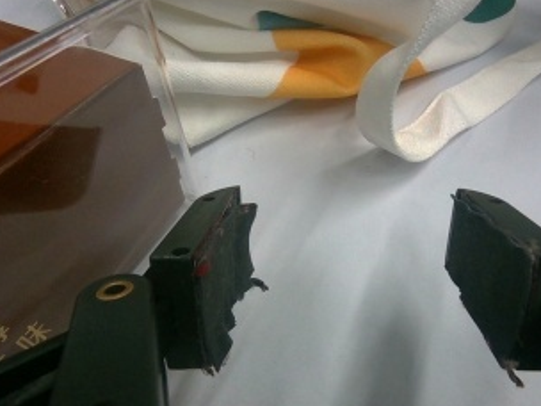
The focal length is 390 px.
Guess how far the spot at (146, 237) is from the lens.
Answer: About 12.2 cm
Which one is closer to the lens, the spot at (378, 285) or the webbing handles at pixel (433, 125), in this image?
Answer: The spot at (378, 285)
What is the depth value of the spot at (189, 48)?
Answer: About 16.0 cm
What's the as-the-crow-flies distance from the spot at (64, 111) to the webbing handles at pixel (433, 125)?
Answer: About 13.9 cm
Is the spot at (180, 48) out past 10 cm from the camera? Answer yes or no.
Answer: Yes
